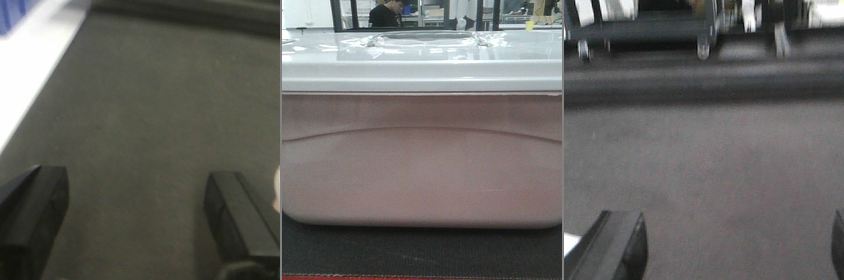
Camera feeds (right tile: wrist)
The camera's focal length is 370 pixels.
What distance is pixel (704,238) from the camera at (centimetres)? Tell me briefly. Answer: Its depth is about 51.7 cm.
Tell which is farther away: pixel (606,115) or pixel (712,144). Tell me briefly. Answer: That's pixel (606,115).
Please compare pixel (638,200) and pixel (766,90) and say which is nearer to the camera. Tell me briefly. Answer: That would be pixel (638,200).
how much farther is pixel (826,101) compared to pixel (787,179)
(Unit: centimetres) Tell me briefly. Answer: 28.1 cm farther.
